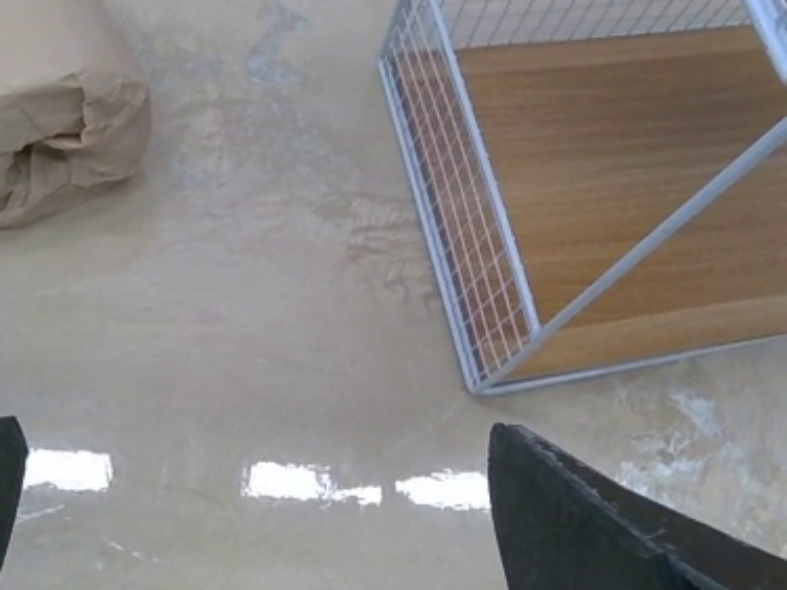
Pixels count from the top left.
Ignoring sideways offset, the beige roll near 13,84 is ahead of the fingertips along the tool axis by 7.7 in.
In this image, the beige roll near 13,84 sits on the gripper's left.
